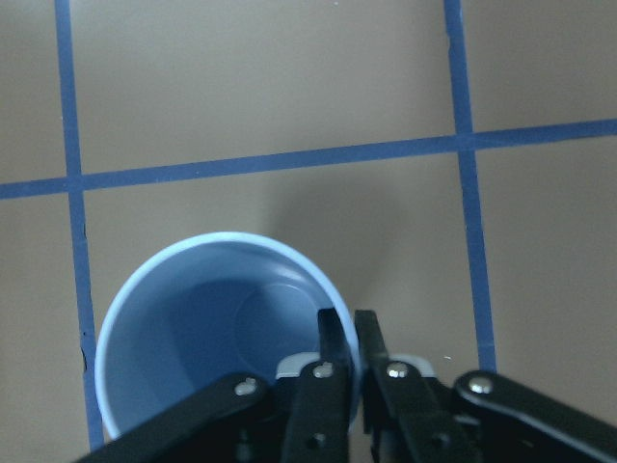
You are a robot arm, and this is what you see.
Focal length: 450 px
what depth is the spot at pixel (360, 292) at
A) 18.2 cm
B) 26.6 cm
B) 26.6 cm

Depth estimate for the spot at pixel (463, 349), please.
A) 52.6 cm
B) 26.1 cm
C) 6.4 cm
D) 12.9 cm
B) 26.1 cm

Roughly how far is the spot at pixel (122, 243) from the spot at pixel (360, 292) in the actual scene?
A) 4.5 cm
B) 14.8 cm
C) 8.2 cm
D) 26.8 cm
B) 14.8 cm

Please report the distance between the lens and the spot at pixel (566, 33).
A) 37.5 cm
B) 25.5 cm
B) 25.5 cm

I want to know how far the spot at pixel (122, 243) is from the camera.
A) 6.2 cm
B) 13.1 cm
C) 27.8 cm
D) 58.6 cm
C) 27.8 cm

